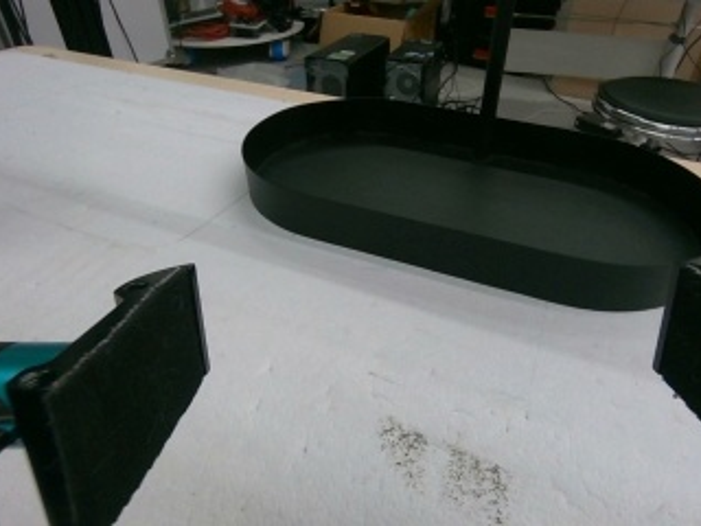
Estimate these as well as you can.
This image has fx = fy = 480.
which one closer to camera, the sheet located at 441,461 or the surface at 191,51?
sheet located at 441,461
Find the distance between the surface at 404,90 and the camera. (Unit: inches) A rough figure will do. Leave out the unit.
70
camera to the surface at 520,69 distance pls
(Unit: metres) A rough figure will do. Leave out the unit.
1.67
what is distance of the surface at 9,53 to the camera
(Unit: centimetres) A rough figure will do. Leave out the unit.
60
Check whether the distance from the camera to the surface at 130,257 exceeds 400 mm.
No.
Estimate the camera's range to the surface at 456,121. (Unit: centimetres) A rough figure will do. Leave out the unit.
35
